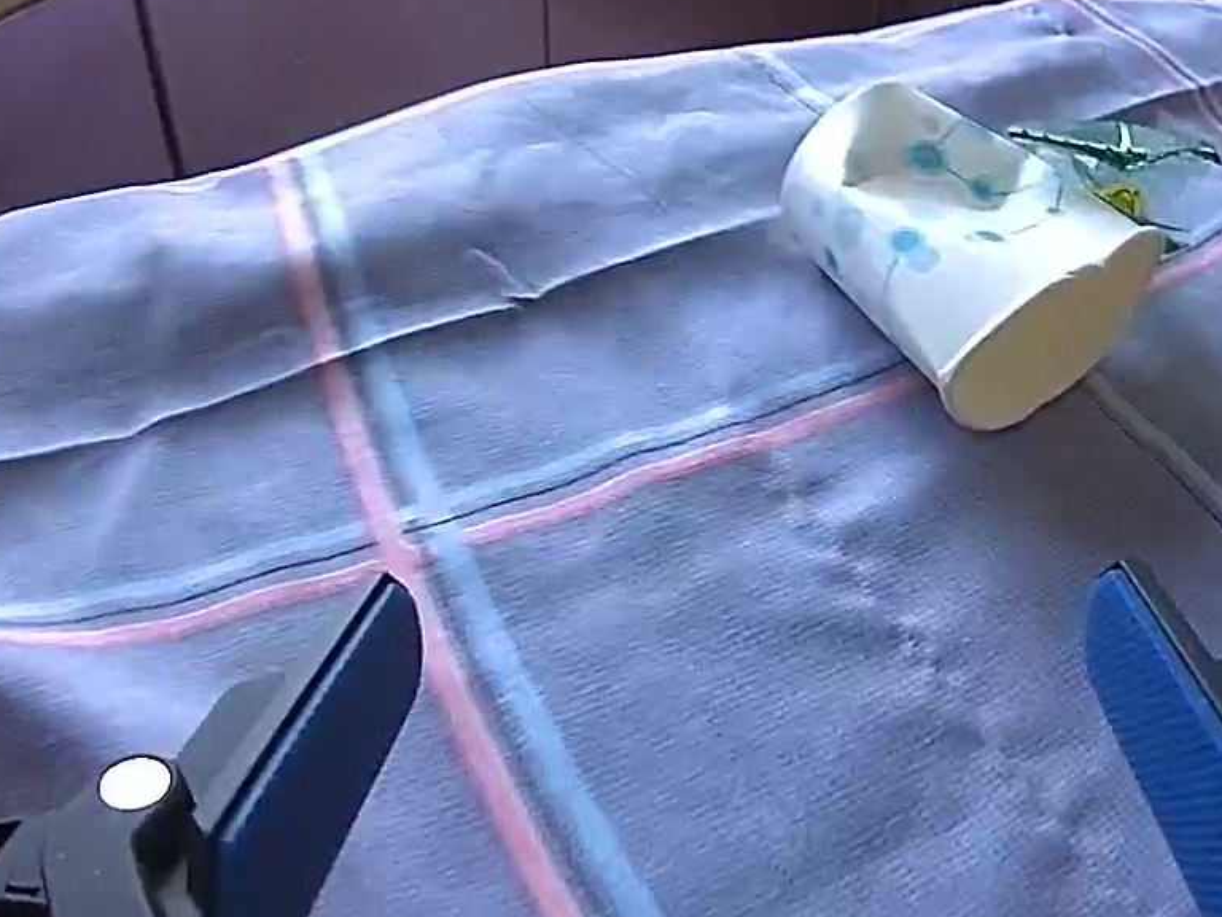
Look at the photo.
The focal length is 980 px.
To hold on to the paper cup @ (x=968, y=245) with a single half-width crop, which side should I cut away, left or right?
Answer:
left
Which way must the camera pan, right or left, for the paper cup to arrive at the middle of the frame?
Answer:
right
